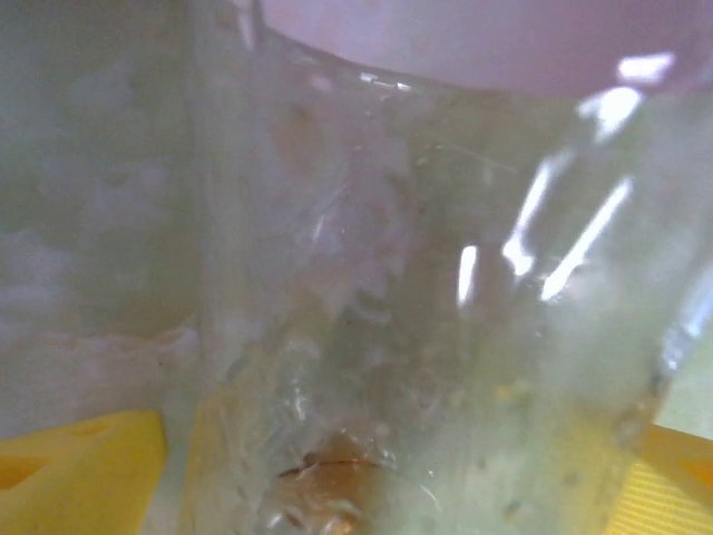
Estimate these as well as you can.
Distance between the point at (423, 508) and the point at (59, 174) please
Use millimetres. Digits only.
Answer: 106
Estimate the camera's range to the point at (423, 508). Use millimetres. Digits only.
Answer: 105
what's the real distance the point at (256, 67) to the point at (694, 187)
Use millimetres. Digits only.
Answer: 92
distance camera the point at (694, 187)
Use millimetres. Digits only.
Answer: 92
What's the distance between the point at (531, 74) and the point at (486, 173)? Use millimetres. Digits only.
Answer: 20
What is the distance between the camera and the point at (148, 60)? Use millimetres. Digits only.
Answer: 74
Is the gap between the camera and the point at (531, 74) smaller than 50 millimeters?
Answer: No.
